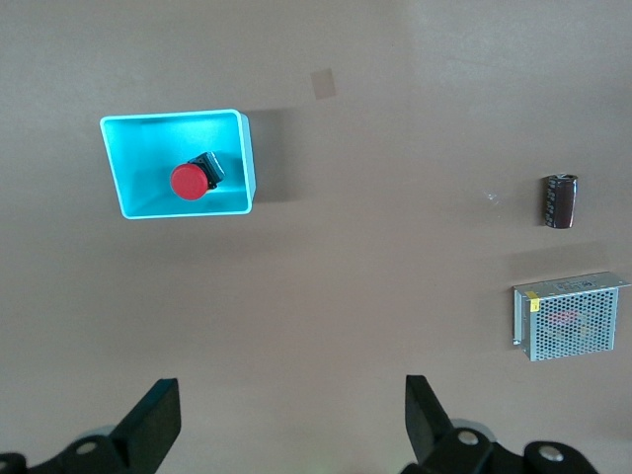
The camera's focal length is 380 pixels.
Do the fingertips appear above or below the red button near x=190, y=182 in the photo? The fingertips appear below the red button near x=190, y=182 in the photo.
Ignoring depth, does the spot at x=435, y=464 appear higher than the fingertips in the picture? No.
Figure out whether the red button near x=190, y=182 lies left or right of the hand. Left for the red button near x=190, y=182.
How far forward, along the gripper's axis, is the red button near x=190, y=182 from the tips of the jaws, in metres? That'd be 0.237 m.
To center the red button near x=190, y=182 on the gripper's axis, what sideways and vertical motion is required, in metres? It's 0.122 m to the left and 0.102 m up in the gripper's frame.
